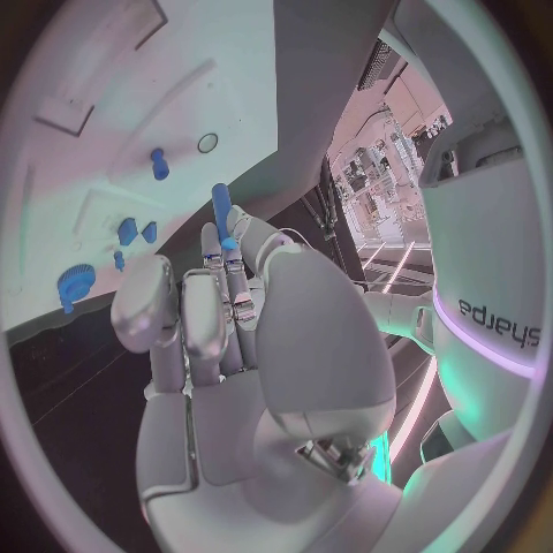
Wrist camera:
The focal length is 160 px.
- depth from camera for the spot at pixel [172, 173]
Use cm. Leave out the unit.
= 12.5
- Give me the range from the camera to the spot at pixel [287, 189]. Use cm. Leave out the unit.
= 42.4
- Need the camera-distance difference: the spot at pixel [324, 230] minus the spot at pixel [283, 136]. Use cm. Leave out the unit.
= 46.0
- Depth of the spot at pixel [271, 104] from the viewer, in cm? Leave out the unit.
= 12.6
